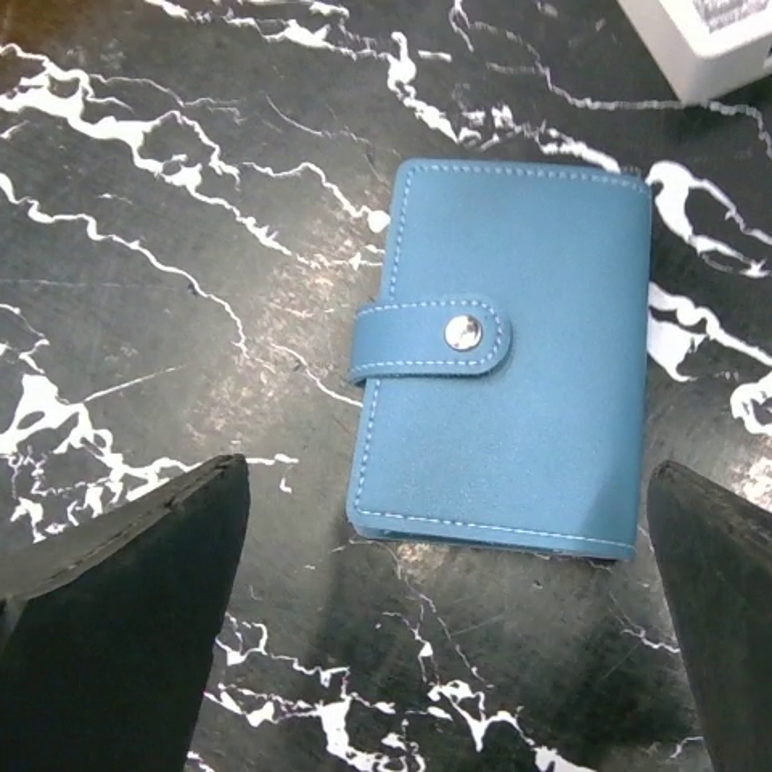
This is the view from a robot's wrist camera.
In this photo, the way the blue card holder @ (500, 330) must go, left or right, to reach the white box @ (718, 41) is right.
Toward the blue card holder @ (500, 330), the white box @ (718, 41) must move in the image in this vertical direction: down.
